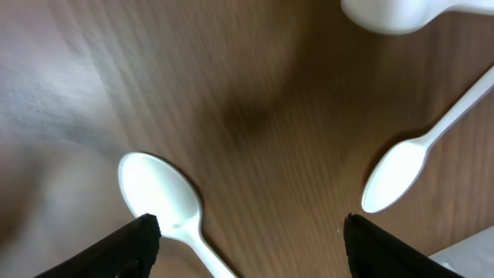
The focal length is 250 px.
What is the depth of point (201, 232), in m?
0.166
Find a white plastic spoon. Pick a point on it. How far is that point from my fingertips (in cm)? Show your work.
Where the fingertips would meet: pixel (246, 228), depth ~ 9.5 cm
White plastic spoon: pixel (158, 193), depth ~ 14.6 cm
Forward = object depth - fingertip depth = 14.6 - 9.5 = 5.1 cm
Right of the fingertips ~ -5.2 cm
Down from the fingertips ~ -0.2 cm
Distance = sqrt(forward**2 + right**2 + down**2) = sqrt(5.1**2 + (-5.2)**2 + (-0.2)**2) = 7.3 cm
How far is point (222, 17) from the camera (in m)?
0.125
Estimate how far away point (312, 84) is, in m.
0.147
